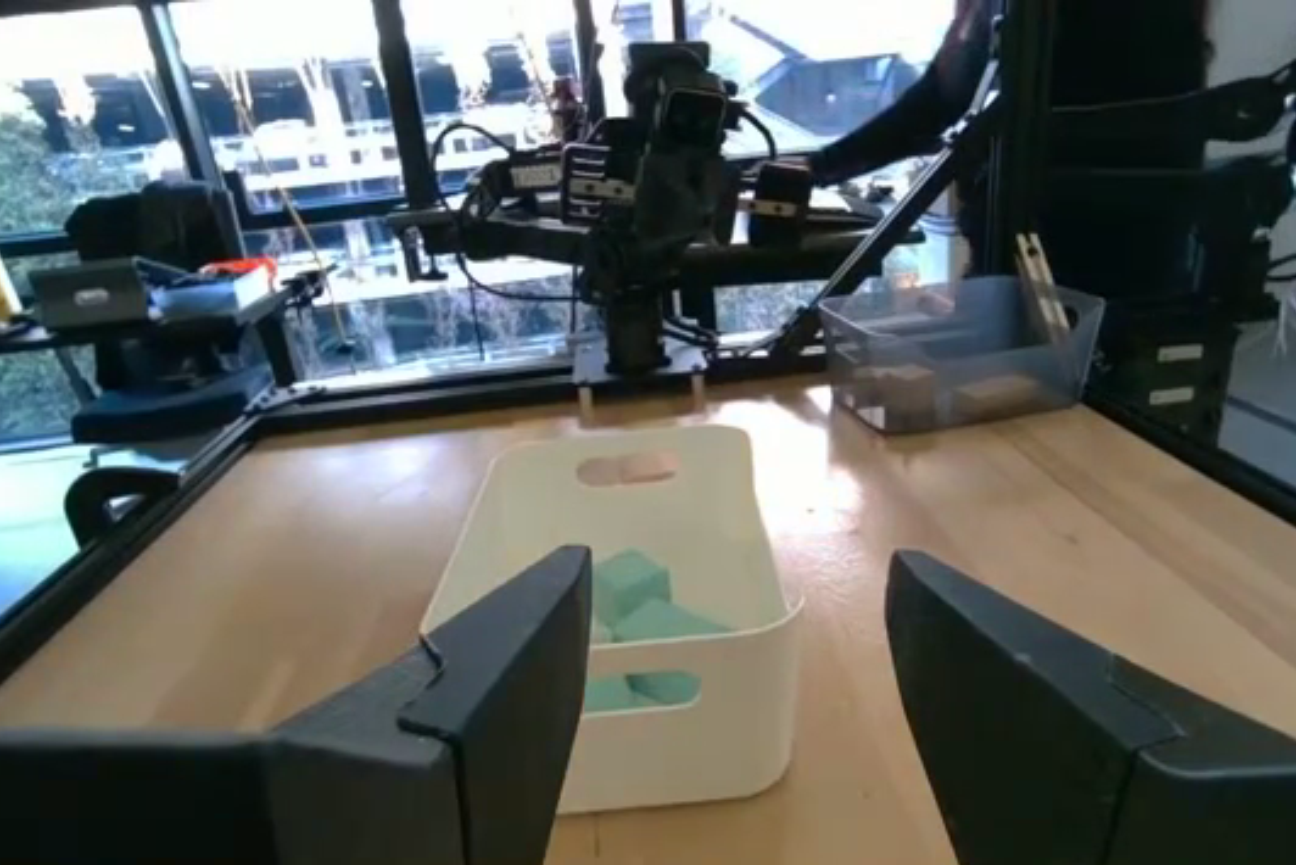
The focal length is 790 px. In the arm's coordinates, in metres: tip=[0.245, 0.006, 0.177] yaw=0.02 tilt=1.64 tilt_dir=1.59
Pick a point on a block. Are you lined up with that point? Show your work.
Block: pixel (627, 576)
Going straight down, the gripper lands: below the picture
Gap right in the picture ≈ -0.044 m
Gap up in the picture ≈ 0.263 m
Picture right, in the arm's axes = (cos(yaw), sin(yaw)) = (cos(0.02), sin(0.02)) = (1.000, 0.020)
Picture up, in the arm's axes = (-sin(yaw), cos(yaw)) = (-0.020, 1.000)
Move = gap right · picture right + gap up · picture up = -0.044 · (1.000, 0.020) + 0.263 · (-0.020, 1.000) = (-0.049, 0.262) m
New position = tip + move = (0.245, 0.006) + (-0.049, 0.262) = (0.196, 0.268) m
Length of the move = √((-0.049)² + 0.262²) = 0.267 m
Lined up (within 0.02 m)? 0.267 ≥ 0.02, so no
